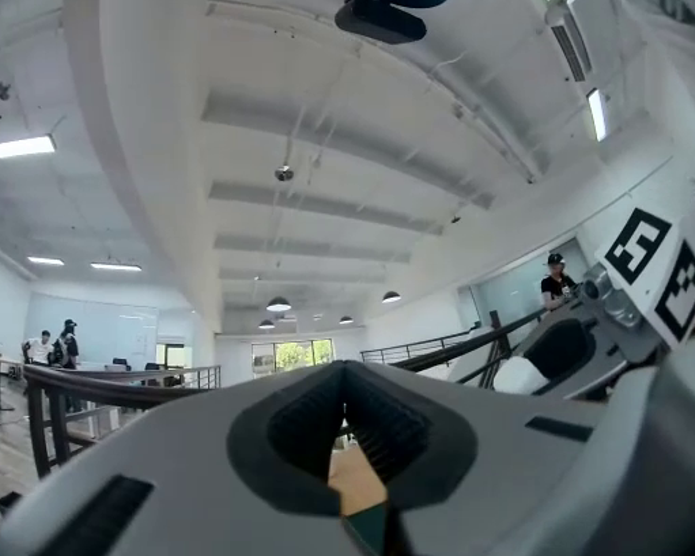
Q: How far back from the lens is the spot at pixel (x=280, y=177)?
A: The spot at pixel (x=280, y=177) sits about 1.93 m away.
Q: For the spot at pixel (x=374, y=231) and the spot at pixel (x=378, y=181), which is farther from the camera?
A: That's the spot at pixel (x=374, y=231).
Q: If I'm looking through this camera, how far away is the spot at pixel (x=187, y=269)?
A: That's 2.55 m.
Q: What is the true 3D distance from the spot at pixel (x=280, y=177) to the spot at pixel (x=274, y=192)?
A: I'd say 1.52 m.
